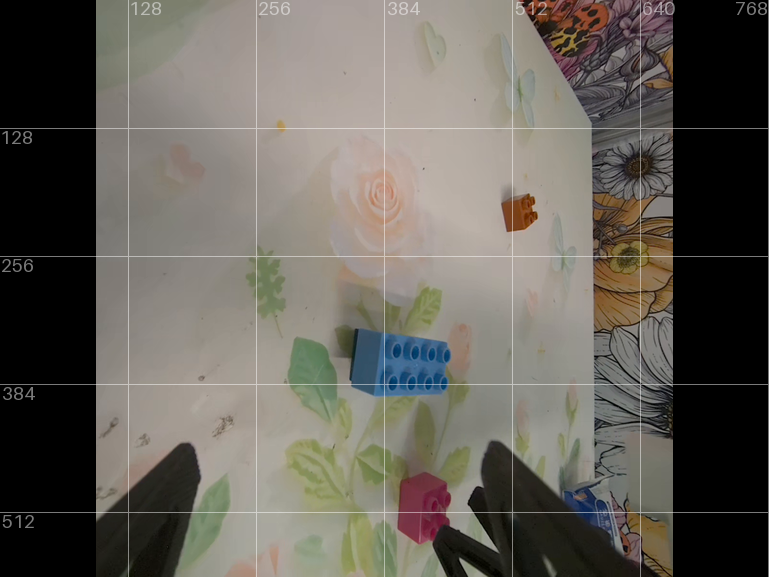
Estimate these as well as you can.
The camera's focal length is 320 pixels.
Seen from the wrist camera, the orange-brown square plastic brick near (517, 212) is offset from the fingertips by 7.7 inches to the right.
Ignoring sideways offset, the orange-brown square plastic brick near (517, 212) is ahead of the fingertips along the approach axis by 11.4 inches.
